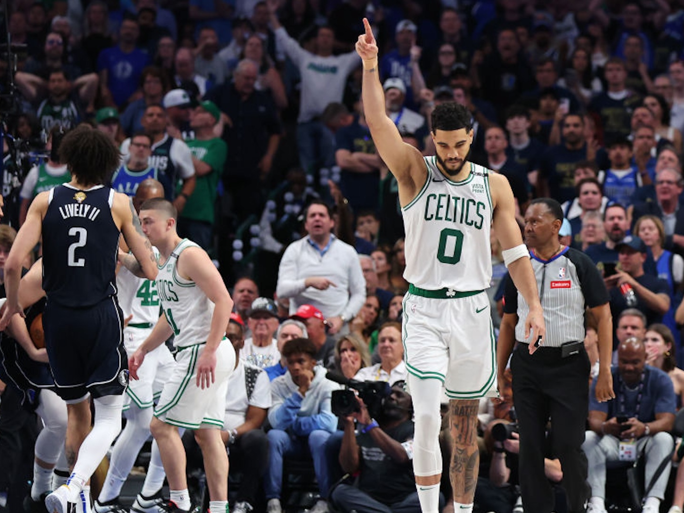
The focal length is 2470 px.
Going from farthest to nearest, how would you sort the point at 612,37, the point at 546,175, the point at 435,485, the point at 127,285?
the point at 612,37 > the point at 546,175 > the point at 127,285 > the point at 435,485

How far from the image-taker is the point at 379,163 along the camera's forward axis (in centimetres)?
2710

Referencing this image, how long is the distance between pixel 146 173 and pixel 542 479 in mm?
9074

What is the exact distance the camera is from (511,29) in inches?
1215

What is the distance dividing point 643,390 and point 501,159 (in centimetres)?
701

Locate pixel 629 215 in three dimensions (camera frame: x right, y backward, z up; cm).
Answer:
(277, -2389, 39)

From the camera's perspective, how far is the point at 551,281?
16341mm

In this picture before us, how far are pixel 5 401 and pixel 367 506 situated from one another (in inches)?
113

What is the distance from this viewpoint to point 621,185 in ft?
82.7

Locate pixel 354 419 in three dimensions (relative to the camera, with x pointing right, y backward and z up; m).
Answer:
(0.10, -18.98, -1.25)

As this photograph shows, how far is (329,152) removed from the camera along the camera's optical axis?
28.0 metres

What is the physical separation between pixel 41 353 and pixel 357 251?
30.8 ft

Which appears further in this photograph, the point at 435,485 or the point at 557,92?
the point at 557,92

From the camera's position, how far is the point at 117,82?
30229mm

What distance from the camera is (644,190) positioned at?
24745 mm

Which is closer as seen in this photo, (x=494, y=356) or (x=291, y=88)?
(x=494, y=356)

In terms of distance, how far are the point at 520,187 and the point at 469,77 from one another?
5435mm

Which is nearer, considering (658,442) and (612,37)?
(658,442)

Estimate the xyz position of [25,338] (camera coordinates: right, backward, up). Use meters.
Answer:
(-2.11, -16.46, -0.55)

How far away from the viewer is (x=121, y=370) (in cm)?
1483

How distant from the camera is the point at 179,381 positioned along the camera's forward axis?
620 inches

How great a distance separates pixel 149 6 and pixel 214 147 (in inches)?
245

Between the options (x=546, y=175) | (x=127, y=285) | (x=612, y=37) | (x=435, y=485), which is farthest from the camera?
(x=612, y=37)
